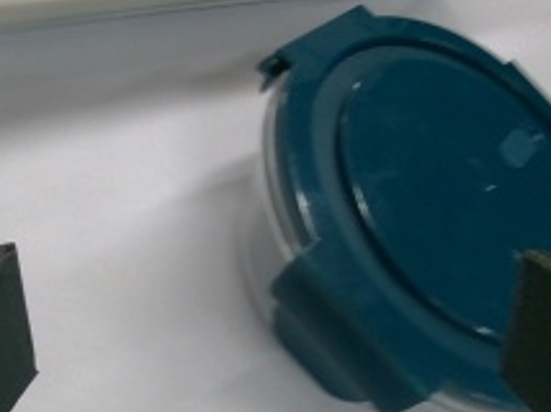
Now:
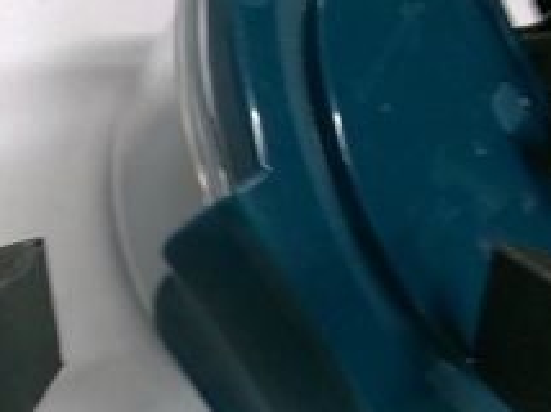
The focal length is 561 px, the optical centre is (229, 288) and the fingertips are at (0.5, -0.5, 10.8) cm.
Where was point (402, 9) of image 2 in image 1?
[411, 105]
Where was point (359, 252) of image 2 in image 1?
[386, 271]
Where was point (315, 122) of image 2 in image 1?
[347, 204]
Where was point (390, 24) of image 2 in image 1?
[399, 121]
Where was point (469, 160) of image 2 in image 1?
[482, 196]
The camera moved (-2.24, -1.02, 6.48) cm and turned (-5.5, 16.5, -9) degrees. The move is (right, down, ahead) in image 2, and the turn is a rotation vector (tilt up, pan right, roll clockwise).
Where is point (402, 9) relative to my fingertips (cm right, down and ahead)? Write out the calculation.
In image 1: (411, 105)
Lens distortion: small
Corrected for the turn = (411, 105) rotated by (5.5, -16.5, 9) degrees = (277, 74)
Disparity in x = 277 - 402 = -125 px
Pixels from centre = 277 - 229 = 48 px
Depth = (focal length * move right - pixels from centre * move ahead) / disparity = (561 * (-2.24) - 48 * 6.48) / (-125) = (-1256.64 - 311.04) / (-125) = -1567.68 / (-125) = 12.5 cm
Right of the camera = (x - centre x) * depth / focal length = (402 - 229) * 12.5 / 561 = 3.9 cm
Down from the camera = (y - centre y) * depth / focal length = (9 - 288) * 12.5 / 561 = -6.2 cm
Offset = (right, down, depth) - fingertips = (3.9, -6.2, 12.5) - (0.5, -0.5, 10.8) = (3.4, -5.7, 1.7) cm
Between the fingers? no
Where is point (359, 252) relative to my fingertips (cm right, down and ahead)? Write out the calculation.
In image 1: (386, 271)
Lens distortion: small
Corrected for the turn = (386, 271) rotated by (5.5, -16.5, 9) degrees = (226, 230)
Disparity in x = 226 - 359 = -133 px
Pixels from centre = 226 - 229 = -3 px
Depth = (focal length * move right - pixels from centre * move ahead) / disparity = (561 * (-2.24) - (-3) * 6.48) / (-133) = (-1256.64 - (-19.44)) / (-133) = -1237.2 / (-133) = 9.3 cm
Right of the camera = (x - centre x) * depth / focal length = (359 - 229) * 9.3 / 561 = 2.2 cm
Down from the camera = (y - centre y) * depth / focal length = (252 - 288) * 9.3 / 561 = -0.6 cm
Offset = (right, down, depth) - fingertips = (2.2, -0.6, 9.3) - (0.5, -0.5, 10.8) = (1.7, -0.1, -1.5) cm
Between the fingers? yes
